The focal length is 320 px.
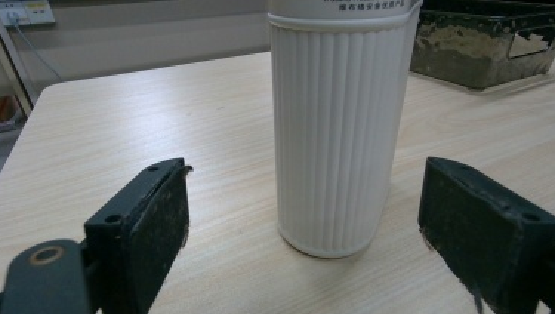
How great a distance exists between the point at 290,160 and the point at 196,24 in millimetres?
1574

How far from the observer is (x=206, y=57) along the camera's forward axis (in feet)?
5.347

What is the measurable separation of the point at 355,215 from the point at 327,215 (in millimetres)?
14

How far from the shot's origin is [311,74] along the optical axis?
12.6 centimetres

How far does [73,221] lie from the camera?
0.203 metres

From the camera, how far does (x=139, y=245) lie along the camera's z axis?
69 millimetres

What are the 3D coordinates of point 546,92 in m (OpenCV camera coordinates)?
(0.311, -0.074, 0.365)

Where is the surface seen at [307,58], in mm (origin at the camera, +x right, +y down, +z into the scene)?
(11, -38, 124)

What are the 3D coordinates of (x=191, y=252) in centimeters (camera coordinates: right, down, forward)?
(-4.7, 5.2, 17.7)

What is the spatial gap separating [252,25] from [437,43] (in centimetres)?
143.6

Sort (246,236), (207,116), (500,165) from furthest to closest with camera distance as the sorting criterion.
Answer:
1. (207,116)
2. (500,165)
3. (246,236)

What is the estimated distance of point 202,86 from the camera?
40.2 centimetres

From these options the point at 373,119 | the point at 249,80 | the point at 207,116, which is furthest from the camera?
the point at 249,80

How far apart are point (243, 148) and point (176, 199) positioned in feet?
0.598

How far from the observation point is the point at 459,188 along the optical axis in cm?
8.1

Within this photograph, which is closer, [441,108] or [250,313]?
[250,313]

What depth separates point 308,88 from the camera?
0.424 feet

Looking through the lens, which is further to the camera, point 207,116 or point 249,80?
point 249,80

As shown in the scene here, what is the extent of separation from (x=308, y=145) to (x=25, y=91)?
63.86 inches

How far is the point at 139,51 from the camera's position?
1476mm

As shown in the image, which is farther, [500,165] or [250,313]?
[500,165]

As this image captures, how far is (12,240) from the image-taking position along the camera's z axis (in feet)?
0.627

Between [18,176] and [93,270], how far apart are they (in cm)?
25.0
